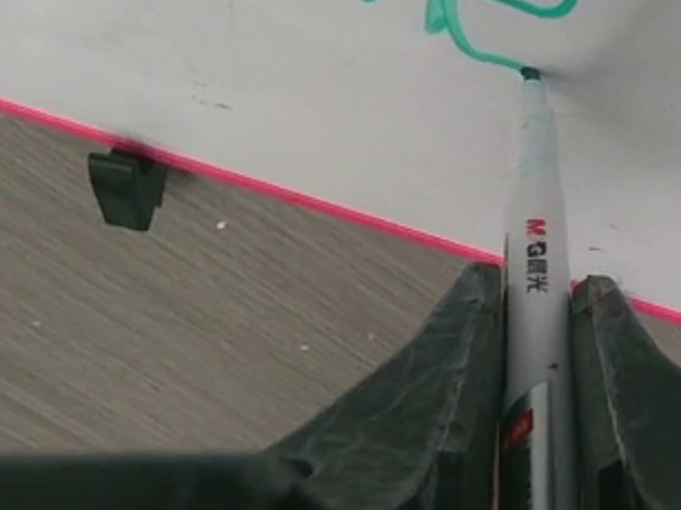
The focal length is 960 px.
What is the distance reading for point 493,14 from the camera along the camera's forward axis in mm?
169

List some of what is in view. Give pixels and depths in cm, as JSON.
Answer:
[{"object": "marker", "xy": [531, 174], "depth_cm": 15.6}]

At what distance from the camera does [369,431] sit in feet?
0.283

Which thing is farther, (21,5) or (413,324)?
(413,324)

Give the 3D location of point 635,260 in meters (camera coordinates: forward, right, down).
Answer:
(0.242, 0.077, 0.002)

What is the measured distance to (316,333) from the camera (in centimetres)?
33.6

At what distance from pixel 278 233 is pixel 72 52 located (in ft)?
0.315

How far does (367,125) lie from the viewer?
22.8 centimetres

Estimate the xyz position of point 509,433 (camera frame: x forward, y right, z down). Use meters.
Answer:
(0.116, 0.020, 0.021)

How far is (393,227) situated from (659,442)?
0.205m

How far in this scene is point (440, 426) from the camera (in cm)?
8.8

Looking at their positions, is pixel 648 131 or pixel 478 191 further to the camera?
pixel 478 191

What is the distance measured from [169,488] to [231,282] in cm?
30.1

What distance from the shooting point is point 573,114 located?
0.619 feet

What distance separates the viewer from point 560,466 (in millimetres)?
110

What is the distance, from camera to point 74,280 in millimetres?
351

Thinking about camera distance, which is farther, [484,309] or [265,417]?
[265,417]
